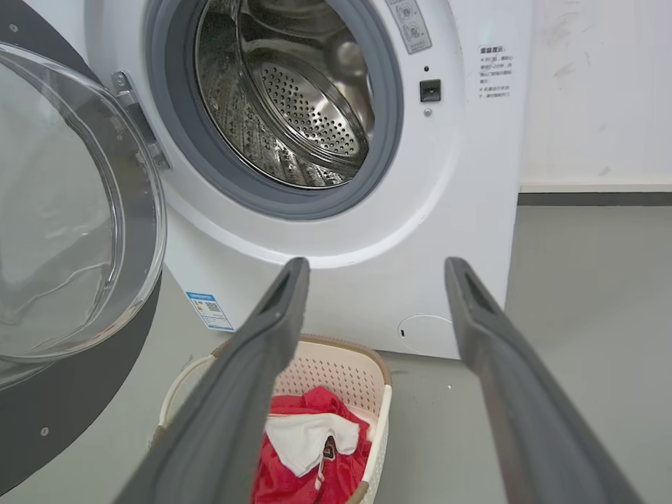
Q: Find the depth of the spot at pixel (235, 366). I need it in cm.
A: 7.6 cm
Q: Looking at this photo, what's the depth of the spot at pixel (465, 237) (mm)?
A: 438 mm
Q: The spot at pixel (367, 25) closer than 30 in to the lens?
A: Yep
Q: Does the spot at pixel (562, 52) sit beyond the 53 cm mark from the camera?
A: Yep
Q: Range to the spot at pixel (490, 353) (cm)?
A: 8.2 cm
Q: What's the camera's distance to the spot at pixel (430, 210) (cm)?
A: 43.0 cm
